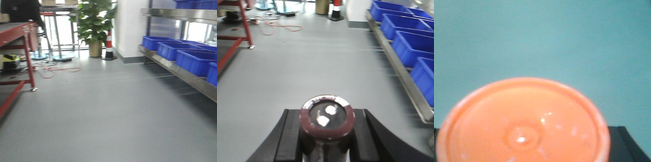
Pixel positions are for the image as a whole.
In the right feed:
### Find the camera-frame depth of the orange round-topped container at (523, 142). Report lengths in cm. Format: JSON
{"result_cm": 10.3}

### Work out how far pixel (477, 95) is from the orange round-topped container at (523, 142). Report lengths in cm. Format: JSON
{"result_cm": 2.6}

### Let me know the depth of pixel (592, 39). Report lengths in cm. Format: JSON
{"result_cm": 169.2}

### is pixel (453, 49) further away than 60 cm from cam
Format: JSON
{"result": true}

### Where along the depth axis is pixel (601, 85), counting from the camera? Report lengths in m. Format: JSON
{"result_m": 1.508}

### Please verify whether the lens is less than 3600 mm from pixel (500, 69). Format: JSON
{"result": true}

